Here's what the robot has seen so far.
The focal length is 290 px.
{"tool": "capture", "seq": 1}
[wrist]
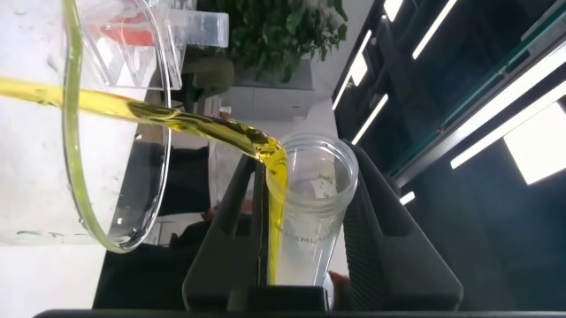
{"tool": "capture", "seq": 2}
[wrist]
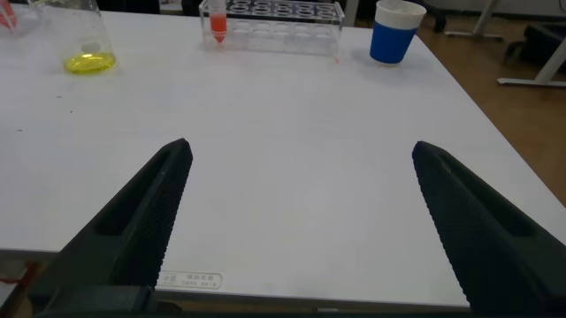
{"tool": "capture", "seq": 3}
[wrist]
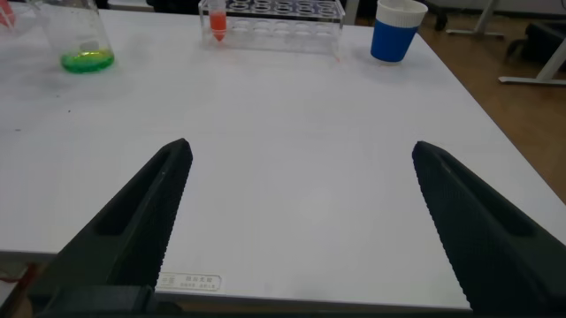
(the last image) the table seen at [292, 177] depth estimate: 0.30 m.
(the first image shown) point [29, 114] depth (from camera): 0.19 m.
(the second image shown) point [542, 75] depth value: 1.94 m.
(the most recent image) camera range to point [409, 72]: 0.49 m.
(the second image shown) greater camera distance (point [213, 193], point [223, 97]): Point [223, 97].
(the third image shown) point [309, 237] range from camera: 0.25 m.
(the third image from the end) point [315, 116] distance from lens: 4.05 m.
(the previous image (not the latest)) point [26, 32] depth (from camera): 0.52 m.
